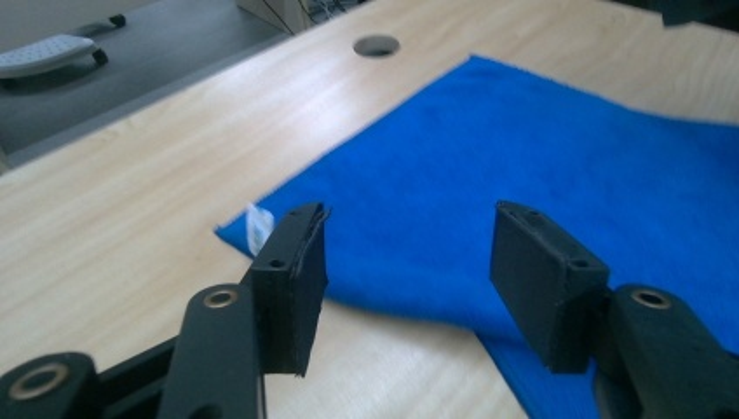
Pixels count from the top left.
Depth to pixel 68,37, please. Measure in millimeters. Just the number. 1493
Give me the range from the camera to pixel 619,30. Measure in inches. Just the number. 15.7
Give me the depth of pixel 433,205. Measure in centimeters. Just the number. 25.6
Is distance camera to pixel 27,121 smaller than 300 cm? Yes
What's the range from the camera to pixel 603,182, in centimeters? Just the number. 26.1
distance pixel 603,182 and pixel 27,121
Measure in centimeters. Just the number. 176.6
